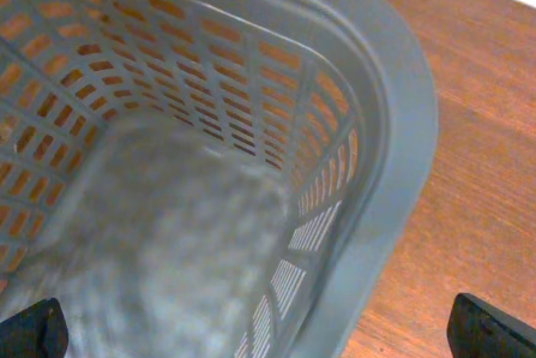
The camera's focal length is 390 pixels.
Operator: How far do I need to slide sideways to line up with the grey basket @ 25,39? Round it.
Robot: Left: 7 inches
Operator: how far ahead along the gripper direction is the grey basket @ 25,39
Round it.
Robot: 9 inches
